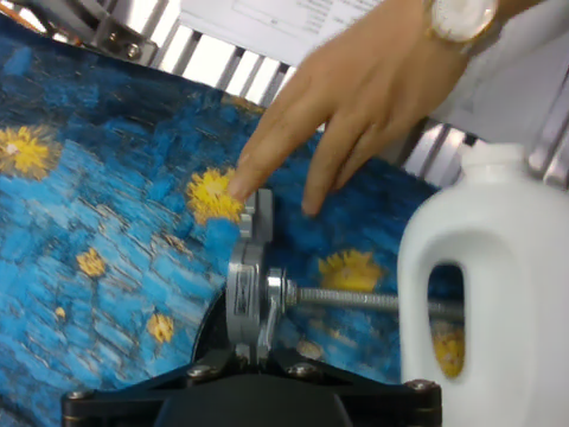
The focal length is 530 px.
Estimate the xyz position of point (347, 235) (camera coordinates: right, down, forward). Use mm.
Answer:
(50, 17, 422)

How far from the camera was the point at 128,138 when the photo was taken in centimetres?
43.8

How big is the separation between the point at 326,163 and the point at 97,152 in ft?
0.668

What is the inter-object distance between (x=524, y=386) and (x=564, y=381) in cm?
2.0

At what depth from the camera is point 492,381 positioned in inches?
12.67

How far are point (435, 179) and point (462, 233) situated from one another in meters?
0.111

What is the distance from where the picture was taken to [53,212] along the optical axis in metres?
0.443

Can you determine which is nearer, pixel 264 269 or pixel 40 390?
pixel 264 269

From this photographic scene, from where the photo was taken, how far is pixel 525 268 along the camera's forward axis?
0.305m

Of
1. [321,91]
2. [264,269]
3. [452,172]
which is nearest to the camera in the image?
[321,91]

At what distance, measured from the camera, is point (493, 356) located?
1.059 ft

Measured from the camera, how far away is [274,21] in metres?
0.434

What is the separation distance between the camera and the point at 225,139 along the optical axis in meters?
0.435

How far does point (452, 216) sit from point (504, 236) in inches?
1.20

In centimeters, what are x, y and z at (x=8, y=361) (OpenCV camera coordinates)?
(-22.9, 12.3, 43.9)

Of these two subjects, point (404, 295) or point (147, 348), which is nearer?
point (404, 295)

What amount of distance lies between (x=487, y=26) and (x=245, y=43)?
19.4 cm

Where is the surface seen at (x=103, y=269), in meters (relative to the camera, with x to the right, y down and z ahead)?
(-0.149, 0.046, 0.437)

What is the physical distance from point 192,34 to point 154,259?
188 mm

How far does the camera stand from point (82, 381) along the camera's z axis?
43.2cm

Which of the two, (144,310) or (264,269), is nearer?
(264,269)

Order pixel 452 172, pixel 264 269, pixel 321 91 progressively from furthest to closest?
1. pixel 452 172
2. pixel 264 269
3. pixel 321 91

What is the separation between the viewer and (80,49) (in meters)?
0.447
